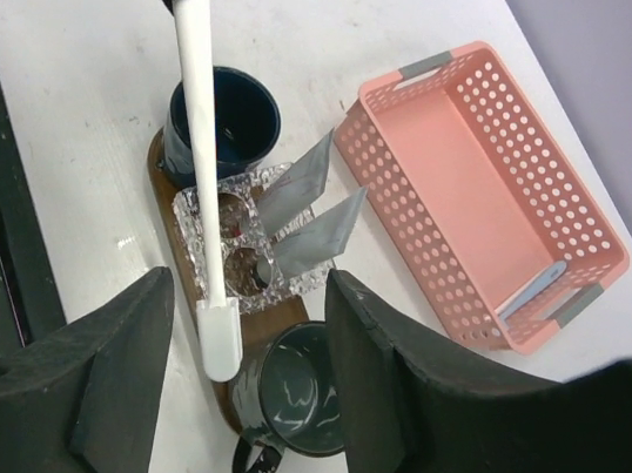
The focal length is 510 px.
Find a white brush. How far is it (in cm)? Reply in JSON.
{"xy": [219, 321], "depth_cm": 17.4}
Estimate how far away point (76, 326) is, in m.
0.098
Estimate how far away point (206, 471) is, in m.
0.418
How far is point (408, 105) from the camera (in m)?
0.619
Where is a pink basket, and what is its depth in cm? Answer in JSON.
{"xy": [491, 216], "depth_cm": 60.5}
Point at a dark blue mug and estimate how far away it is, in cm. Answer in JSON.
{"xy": [246, 113], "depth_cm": 44.9}
